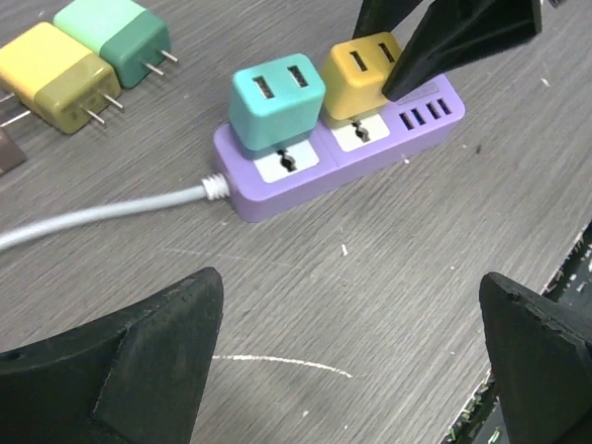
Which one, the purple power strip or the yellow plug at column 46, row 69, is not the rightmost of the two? the yellow plug
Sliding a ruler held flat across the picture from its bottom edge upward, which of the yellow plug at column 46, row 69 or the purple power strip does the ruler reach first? the purple power strip
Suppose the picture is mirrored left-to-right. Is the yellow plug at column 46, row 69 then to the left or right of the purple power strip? right
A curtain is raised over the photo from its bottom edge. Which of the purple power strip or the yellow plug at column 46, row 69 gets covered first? the purple power strip
